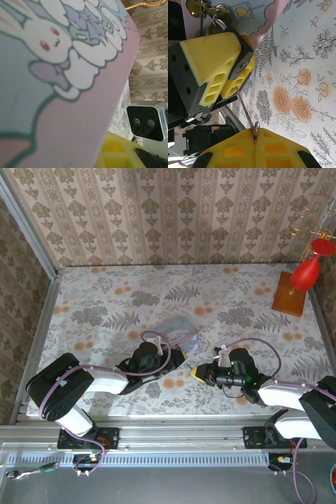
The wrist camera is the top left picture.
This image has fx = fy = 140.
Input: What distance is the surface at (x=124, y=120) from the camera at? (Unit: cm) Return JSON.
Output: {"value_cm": 48.9}
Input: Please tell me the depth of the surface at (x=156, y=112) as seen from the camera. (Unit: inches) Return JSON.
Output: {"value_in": 6.0}
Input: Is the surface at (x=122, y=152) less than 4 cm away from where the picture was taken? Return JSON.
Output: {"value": false}
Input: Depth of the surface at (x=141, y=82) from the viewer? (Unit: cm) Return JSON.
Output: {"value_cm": 63.1}
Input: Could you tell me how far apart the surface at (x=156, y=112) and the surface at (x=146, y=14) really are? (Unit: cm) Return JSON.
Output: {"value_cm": 61.7}
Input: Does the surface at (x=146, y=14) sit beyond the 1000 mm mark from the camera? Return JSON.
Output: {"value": false}
